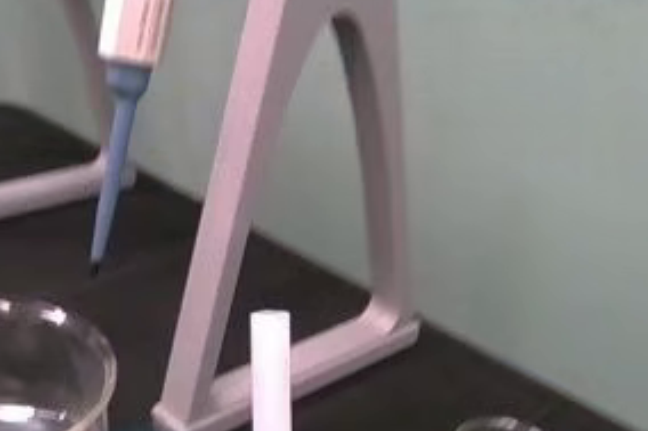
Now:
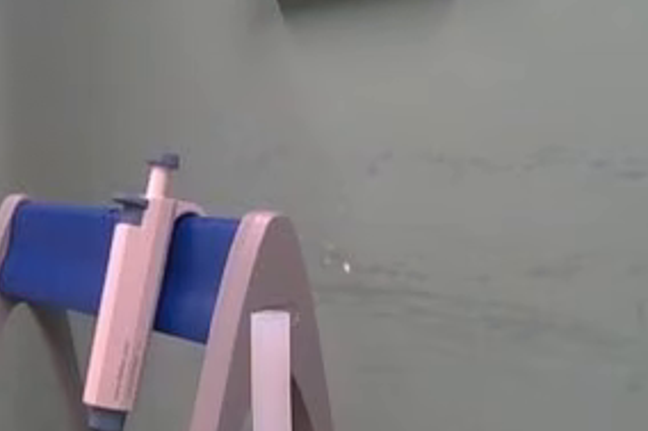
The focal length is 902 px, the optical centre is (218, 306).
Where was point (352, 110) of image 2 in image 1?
out of view
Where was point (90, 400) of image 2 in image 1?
[107, 50]
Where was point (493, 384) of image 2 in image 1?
[573, 39]
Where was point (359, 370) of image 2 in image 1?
[414, 18]
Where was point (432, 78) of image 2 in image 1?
out of view
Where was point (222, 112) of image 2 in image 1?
out of view
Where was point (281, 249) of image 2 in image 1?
out of view
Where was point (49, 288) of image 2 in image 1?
out of view
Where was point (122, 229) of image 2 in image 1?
out of view
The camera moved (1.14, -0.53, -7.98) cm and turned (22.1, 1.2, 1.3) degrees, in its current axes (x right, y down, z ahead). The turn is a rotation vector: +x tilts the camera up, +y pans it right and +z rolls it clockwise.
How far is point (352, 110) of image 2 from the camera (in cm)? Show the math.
Match in image 1: out of view, so can't triangulate
Depth ≈ 88.4 cm
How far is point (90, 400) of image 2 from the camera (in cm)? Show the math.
Match in image 1: (107, 50)
Lens distortion: small
Without the rotation = (107, 50) rotated by (-22.1, -1.2, -1.3) degrees = (90, 407)
Disparity in y = 407 - 400 = 7 px, too small to triangulate
Depth ≈ 49.7 cm
